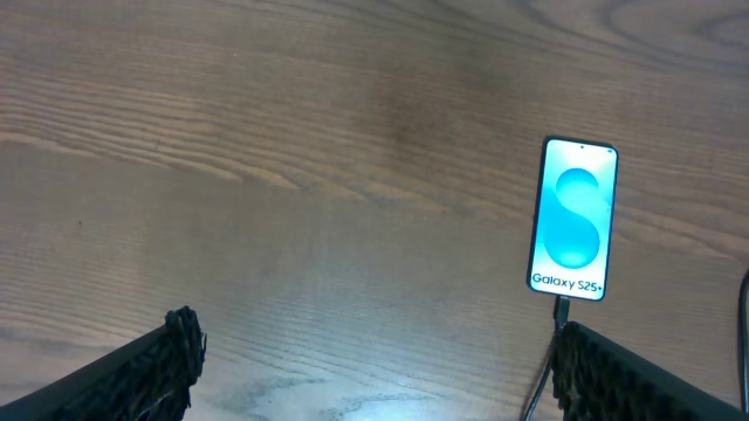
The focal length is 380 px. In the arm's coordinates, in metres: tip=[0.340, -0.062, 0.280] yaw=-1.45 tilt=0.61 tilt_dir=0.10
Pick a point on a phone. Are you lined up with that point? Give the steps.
Phone: pixel (574, 221)
Going straight down, the gripper lands at: (372, 287)
Error right in the image ≈ 0.200 m
Error up in the image ≈ 0.067 m
Image right, in the arm's axes = (cos(yaw), sin(yaw)) = (cos(-1.45), sin(-1.45)) = (0.121, -0.993)
Image up, in the arm's axes = (-sin(yaw), cos(yaw)) = (0.993, 0.121)
Move = error right × image right + error up × image up = 0.200 × (0.121, -0.993) + 0.067 × (0.993, 0.121) = (0.091, -0.190) m
New position = tip + move = (0.340, -0.062) + (0.091, -0.190) = (0.431, -0.252) m
Length of the move = √(0.091² + (-0.190)²) = 0.211 m
Lined up (within 0.02 m)? 0.211 ≥ 0.02, so no
